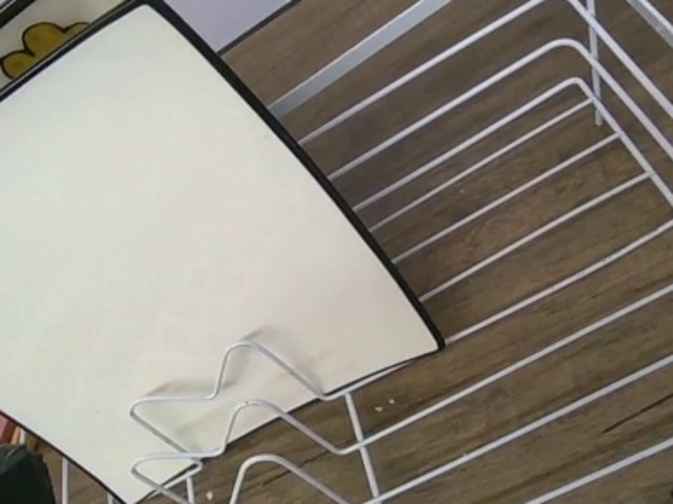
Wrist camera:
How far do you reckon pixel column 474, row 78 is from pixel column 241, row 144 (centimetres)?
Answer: About 23.9 cm, straight-line.
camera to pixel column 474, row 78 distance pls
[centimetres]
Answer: Approximately 45.5 cm.
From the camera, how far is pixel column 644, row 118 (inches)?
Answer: 13.2 in or so.
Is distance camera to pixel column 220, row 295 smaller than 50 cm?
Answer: yes
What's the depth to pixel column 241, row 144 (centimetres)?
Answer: 27.0 cm.
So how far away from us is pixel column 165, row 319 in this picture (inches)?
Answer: 12.7 in, roughly.
